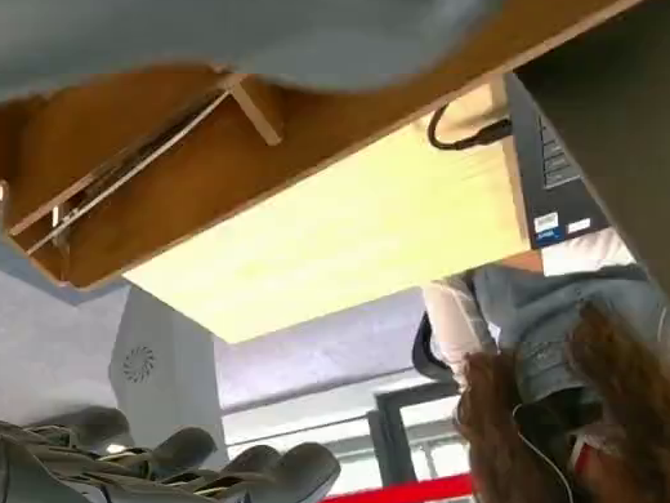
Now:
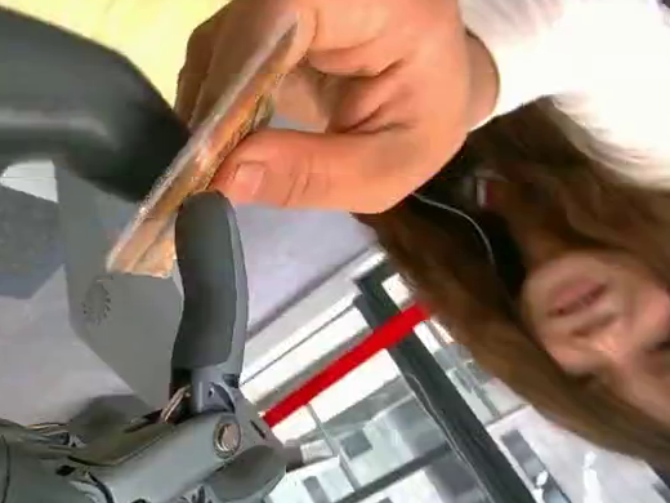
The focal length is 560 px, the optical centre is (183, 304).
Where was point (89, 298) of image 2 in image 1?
[134, 355]
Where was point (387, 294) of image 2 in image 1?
[401, 421]
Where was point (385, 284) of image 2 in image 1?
[403, 411]
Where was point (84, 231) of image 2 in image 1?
hidden
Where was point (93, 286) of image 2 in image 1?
[143, 343]
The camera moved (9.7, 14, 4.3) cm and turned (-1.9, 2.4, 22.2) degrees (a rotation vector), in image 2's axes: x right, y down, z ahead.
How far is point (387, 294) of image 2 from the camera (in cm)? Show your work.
Match in image 1: (401, 421)
Lens distortion: small
With the camera's turn undone = (401, 421) rotated by (1.9, -2.4, -22.2) degrees = (398, 316)
Disparity in y = 316 - 294 = 22 px
Pixels from centre = 316 - 304 = 12 px
Depth = (focal length * move down - pixels from centre * move ahead) / disparity = (560 * 14 - 12 * 4.3) / 22 = (7840 - 51.6) / 22 = 7788.4 / 22 = 354.0 cm
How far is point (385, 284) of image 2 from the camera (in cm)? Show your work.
Match in image 1: (403, 411)
Lens distortion: small
With the camera's turn undone = (403, 411) rotated by (1.9, -2.4, -22.2) degrees = (396, 306)
Disparity in y = 306 - 284 = 22 px
Pixels from centre = 306 - 304 = 2 px
Depth = (focal length * move down - pixels from centre * move ahead) / disparity = (560 * 14 - 2 * 4.3) / 22 = (7840 - 8.6) / 22 = 7831.4 / 22 = 356.0 cm
